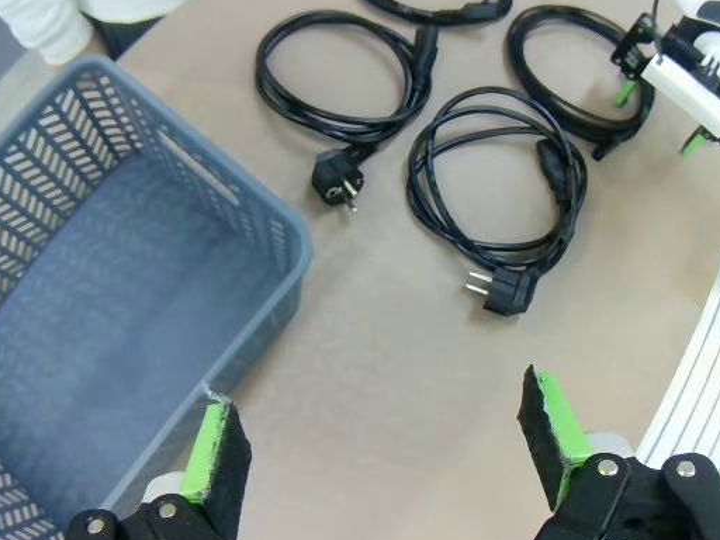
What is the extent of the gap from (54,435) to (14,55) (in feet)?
5.681

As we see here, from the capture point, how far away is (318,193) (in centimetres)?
39.4

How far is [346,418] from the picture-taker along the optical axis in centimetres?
36.9

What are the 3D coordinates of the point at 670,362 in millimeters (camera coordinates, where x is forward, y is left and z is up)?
(392, -276, -83)

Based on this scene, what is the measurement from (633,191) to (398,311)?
10.06 inches

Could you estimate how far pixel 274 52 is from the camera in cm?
44.6

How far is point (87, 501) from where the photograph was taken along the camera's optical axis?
335mm

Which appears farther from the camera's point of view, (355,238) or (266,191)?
(355,238)

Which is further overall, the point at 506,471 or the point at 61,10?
the point at 61,10

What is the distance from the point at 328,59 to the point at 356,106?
0.058 metres

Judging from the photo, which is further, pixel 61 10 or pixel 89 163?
pixel 61 10

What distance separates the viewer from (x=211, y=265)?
0.390m

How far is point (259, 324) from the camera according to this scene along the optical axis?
263 mm

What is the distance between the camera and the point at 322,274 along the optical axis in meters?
0.396

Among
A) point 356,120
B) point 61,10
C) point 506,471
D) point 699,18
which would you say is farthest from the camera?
point 61,10

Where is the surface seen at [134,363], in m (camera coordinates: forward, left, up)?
(0.367, 0.176, -0.072)

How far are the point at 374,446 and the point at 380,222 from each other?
17.5 centimetres

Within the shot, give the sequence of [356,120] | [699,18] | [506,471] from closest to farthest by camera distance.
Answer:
[699,18], [506,471], [356,120]

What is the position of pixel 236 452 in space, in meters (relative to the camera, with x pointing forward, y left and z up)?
(0.126, 0.033, -0.047)

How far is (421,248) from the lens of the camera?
40.6cm

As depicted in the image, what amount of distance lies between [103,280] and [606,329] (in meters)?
0.421

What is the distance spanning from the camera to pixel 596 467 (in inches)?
3.56

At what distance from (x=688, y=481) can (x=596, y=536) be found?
25 millimetres
